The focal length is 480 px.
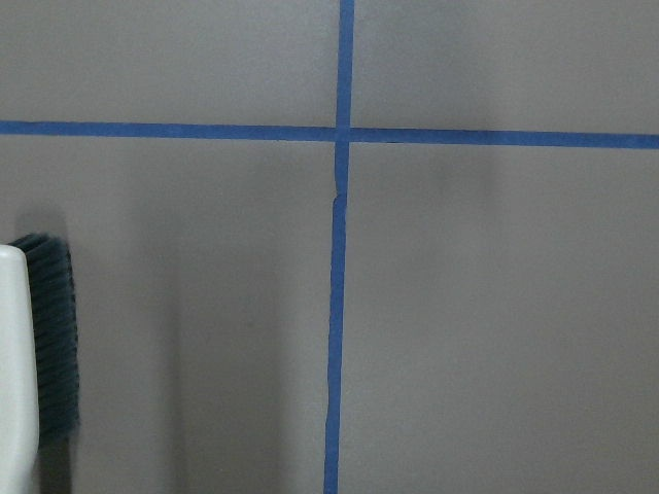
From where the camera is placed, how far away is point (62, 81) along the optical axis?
0.343m

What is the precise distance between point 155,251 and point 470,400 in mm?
251

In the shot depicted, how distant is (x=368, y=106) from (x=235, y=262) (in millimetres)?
146

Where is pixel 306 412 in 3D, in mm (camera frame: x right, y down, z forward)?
(-18, 121, 346)

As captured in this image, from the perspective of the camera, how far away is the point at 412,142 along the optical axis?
1.098ft

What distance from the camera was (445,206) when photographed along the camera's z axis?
0.336 meters

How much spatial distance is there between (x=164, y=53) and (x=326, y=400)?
0.905 ft

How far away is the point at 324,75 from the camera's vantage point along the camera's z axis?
0.335 metres

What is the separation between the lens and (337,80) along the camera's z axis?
1.098 feet

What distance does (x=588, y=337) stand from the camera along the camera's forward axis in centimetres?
33.6

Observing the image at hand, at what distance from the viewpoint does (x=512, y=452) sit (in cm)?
34.2

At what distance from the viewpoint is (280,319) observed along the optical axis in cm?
34.4

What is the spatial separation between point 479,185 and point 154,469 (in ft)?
1.032

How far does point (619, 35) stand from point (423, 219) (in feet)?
0.602

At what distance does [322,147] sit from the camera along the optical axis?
0.337 m

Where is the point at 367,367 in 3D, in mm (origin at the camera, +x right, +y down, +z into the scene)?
(26, 88, 343)

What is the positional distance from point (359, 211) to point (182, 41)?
174 millimetres

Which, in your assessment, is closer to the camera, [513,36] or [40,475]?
[513,36]

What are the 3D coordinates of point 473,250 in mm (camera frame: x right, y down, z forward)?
(101, 4, 336)
